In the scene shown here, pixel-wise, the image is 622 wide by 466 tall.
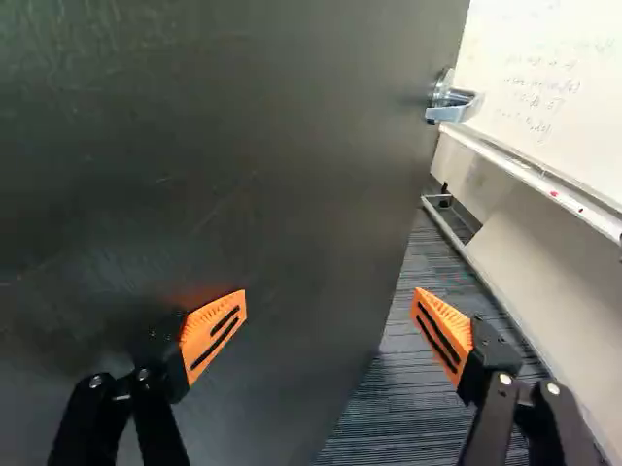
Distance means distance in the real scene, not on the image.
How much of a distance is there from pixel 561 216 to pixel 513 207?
0.258m

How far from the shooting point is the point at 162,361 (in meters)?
0.106

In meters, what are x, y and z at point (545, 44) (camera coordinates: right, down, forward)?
(0.838, -0.736, 0.809)

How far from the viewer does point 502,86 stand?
1.027 metres

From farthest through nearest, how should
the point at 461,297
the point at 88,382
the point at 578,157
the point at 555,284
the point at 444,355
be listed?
the point at 461,297
the point at 555,284
the point at 578,157
the point at 444,355
the point at 88,382

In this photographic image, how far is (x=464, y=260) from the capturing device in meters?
1.471

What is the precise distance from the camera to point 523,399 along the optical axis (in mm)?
98

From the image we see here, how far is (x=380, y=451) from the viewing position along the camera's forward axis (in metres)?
0.774

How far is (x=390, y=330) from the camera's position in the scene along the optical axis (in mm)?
1119

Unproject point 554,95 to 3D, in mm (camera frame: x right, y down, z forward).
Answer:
(842, -528, 795)

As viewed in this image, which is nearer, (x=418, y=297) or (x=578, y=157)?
(x=418, y=297)

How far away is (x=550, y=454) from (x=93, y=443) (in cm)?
16.9

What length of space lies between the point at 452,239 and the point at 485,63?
3.125ft

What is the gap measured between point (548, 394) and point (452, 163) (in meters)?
2.239

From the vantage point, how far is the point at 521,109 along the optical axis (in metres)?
0.940

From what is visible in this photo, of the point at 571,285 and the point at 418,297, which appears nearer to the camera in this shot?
the point at 418,297

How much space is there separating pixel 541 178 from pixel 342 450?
4.034 ft

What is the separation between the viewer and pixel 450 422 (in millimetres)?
828

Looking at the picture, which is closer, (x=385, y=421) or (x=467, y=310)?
(x=385, y=421)

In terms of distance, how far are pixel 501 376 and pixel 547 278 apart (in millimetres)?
1252

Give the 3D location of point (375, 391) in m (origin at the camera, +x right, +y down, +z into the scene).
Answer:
(0.226, 0.597, 0.916)

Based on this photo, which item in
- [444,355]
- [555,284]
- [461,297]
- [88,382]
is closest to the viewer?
[88,382]

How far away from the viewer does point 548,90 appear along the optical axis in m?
0.816
